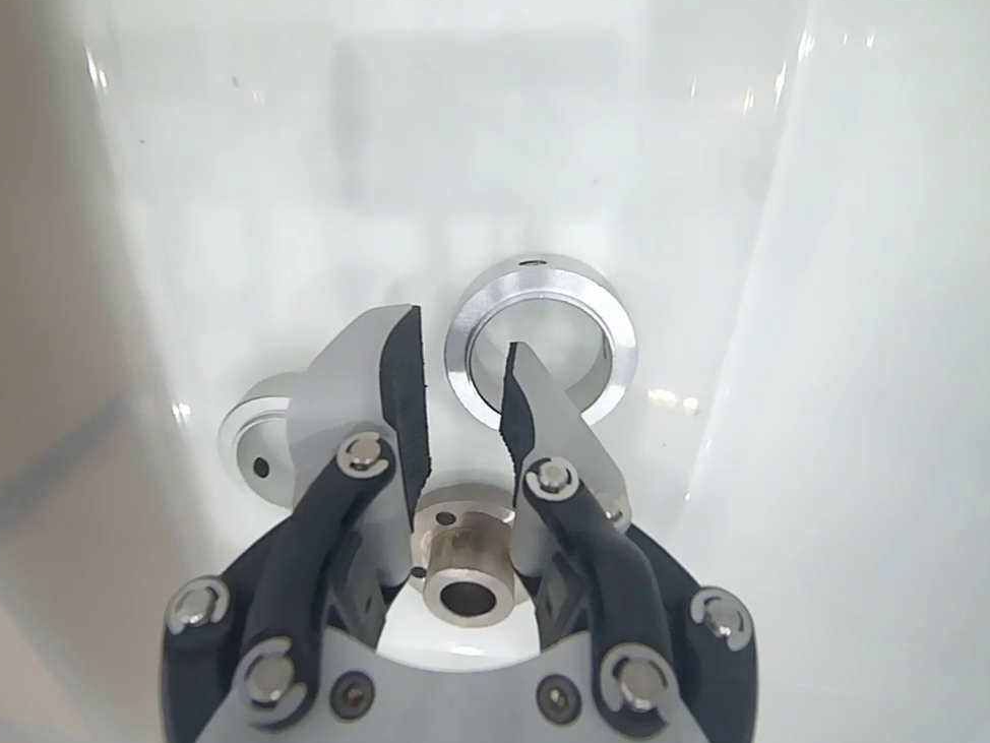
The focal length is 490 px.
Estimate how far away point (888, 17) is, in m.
0.095
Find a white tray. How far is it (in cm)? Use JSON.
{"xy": [474, 117], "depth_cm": 11.4}
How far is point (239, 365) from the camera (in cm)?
15.4
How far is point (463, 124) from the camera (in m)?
0.115
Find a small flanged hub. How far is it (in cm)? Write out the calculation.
Location: (463, 578)
Edges: (454, 483), (474, 627)
Span in the image = √((474 − 454)² + (627 − 483)²) = 145 px
Physical span ≈ 4.8 cm
Depth = focal length × physical span / span in the image = 490 × 4.8 / 145 = 16.2 cm
